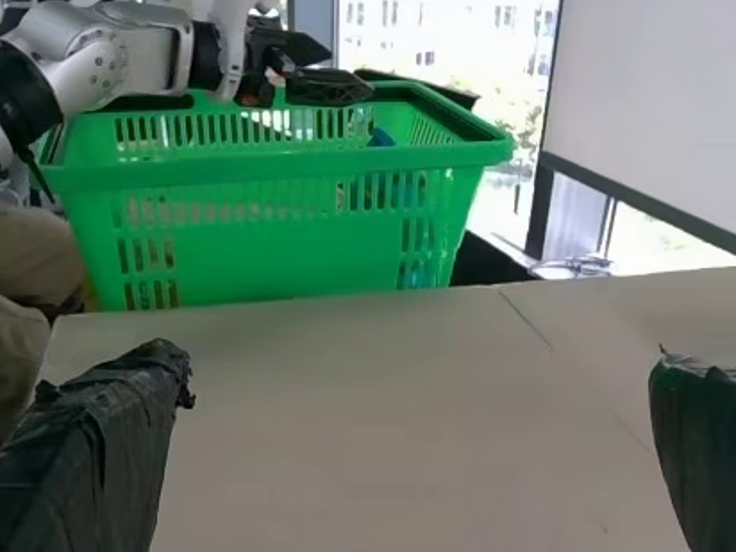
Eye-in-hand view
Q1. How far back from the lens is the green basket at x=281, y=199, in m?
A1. Roughly 0.517 m.

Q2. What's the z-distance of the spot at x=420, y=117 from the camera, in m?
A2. Close to 0.746 m.

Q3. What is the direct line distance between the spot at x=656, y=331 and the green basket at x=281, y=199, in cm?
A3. Roughly 28.9 cm.

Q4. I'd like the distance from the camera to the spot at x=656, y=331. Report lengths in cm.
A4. Looks like 51.8 cm.

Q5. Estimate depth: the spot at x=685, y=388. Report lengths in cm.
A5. It's roughly 9.2 cm from the lens.

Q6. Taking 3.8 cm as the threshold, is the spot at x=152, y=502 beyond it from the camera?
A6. Yep

